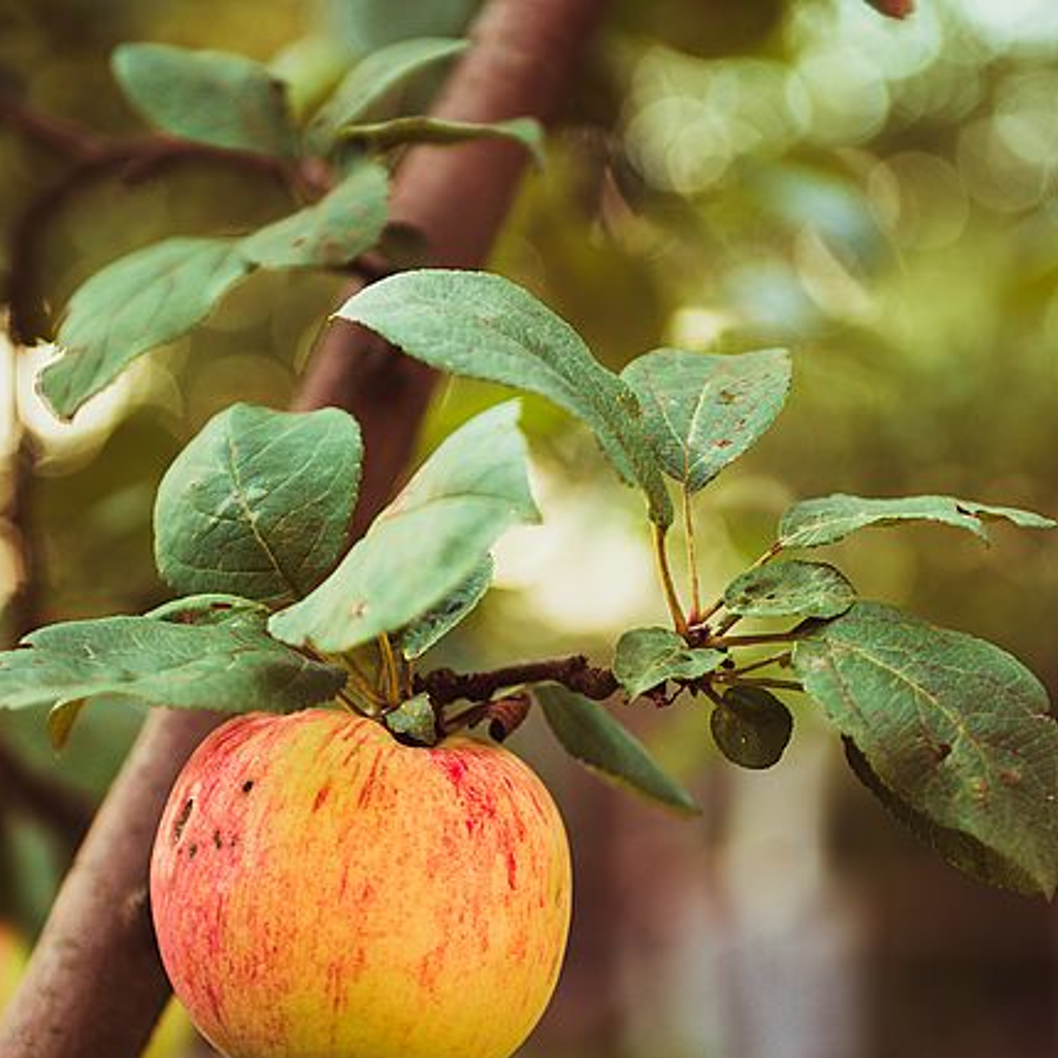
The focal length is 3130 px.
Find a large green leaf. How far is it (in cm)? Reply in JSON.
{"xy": [156, 664], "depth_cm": 54.1}
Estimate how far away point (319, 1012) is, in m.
0.581
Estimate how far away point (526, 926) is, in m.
0.601
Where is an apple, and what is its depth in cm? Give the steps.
Pixel: (358, 903)
Edges: (161, 829), (556, 977)
Size in pixels = sqrt((556 - 161)^2 + (977 - 829)^2) = 422 px
True size: about 7.9 cm
Depth = focal length * true size / size in pixels = 3130 * 7.9 / 422 = 58.6 cm
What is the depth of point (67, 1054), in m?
0.639
